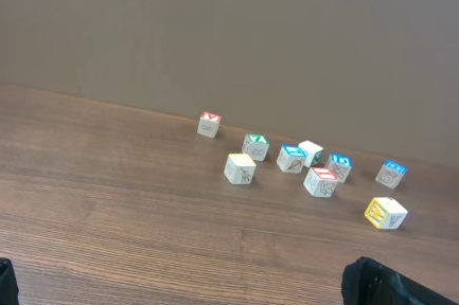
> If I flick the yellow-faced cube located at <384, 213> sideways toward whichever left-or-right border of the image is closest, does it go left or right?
right
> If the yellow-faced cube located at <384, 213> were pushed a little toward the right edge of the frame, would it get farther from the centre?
yes
